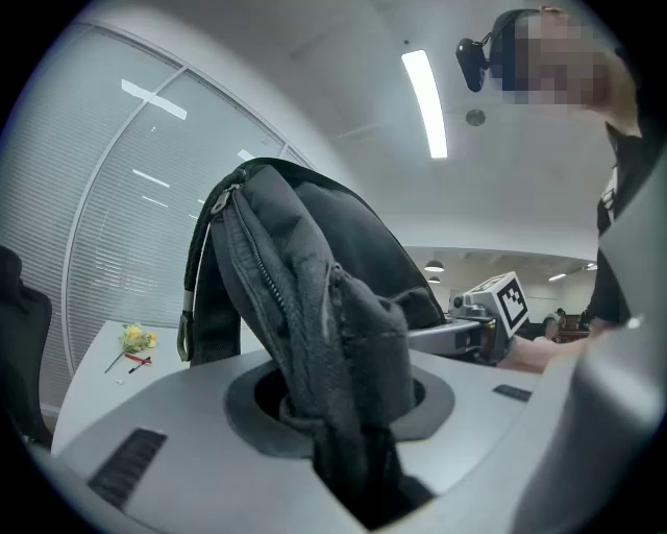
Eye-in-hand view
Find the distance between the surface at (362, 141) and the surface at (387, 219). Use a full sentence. The Euclidean distance from the surface at (362, 141) to the surface at (387, 219) measures 4.8 feet.
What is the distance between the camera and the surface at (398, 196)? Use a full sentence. By my estimate, the surface at (398, 196) is 8.7 feet from the camera.
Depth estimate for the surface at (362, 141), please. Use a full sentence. The surface at (362, 141) has a depth from the camera of 5.7 feet.
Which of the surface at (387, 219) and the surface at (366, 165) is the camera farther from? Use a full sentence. Out of the surface at (387, 219) and the surface at (366, 165), the one further from the camera is the surface at (387, 219).
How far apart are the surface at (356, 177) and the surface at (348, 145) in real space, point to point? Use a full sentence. The Euclidean distance from the surface at (356, 177) to the surface at (348, 145) measures 1.7 feet.
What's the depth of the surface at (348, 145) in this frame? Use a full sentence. Measured from the camera, the surface at (348, 145) is 6.1 feet away.
